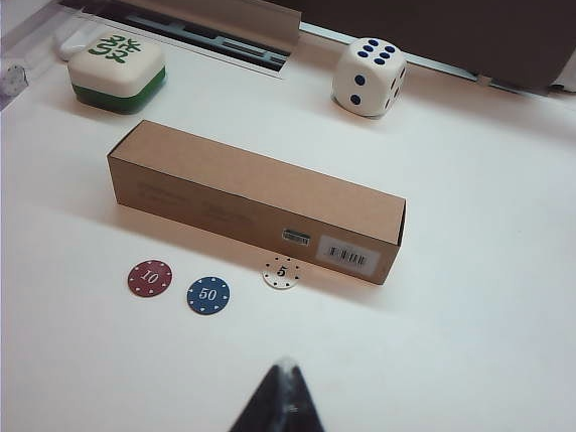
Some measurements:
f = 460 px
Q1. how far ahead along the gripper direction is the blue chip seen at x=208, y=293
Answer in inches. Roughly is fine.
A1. Projected onto the approach axis, the distance from the fingertips to the blue chip seen at x=208, y=293 comes to 10 inches.

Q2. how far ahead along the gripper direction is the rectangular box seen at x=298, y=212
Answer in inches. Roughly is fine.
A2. Projected onto the approach axis, the distance from the fingertips to the rectangular box seen at x=298, y=212 comes to 12 inches.

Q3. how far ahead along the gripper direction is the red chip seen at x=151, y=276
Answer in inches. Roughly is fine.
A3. Projected onto the approach axis, the distance from the fingertips to the red chip seen at x=151, y=276 comes to 10 inches.

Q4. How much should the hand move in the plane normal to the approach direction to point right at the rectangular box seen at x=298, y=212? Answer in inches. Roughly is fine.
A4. The alignment correction needed for the rectangular box seen at x=298, y=212 in the gripper frame is 1 inch left and 6 inches down.

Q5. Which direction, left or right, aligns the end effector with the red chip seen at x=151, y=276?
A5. To reach the red chip seen at x=151, y=276, the hand has to go left.

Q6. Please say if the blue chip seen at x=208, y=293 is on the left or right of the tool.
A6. To reach the blue chip seen at x=208, y=293, the hand has to go left.

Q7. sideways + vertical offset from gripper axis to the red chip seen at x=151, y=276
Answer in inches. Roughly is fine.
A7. The in-plane displacement from the gripper axis to the red chip seen at x=151, y=276 amounts to 6 inches left and 9 inches down.

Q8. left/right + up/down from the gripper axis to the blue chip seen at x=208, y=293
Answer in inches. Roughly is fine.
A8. Aligning the claw with the blue chip seen at x=208, y=293 in the gripper's own frame takes 4 inches left and 9 inches down.

